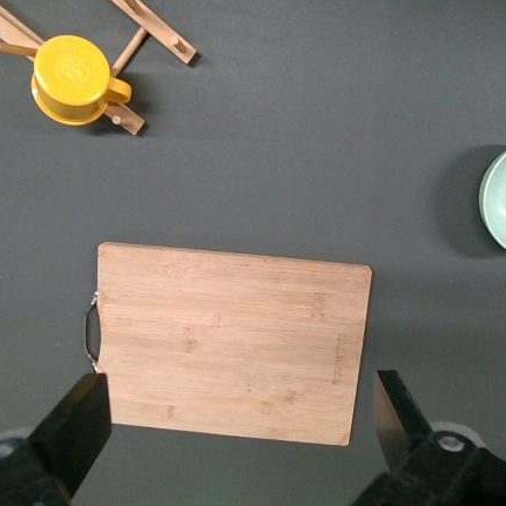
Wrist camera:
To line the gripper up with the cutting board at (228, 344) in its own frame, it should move 4.5 centimetres to the left and 11.6 centimetres down.
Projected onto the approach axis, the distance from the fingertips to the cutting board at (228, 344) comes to 39.4 centimetres.
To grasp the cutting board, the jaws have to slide left.
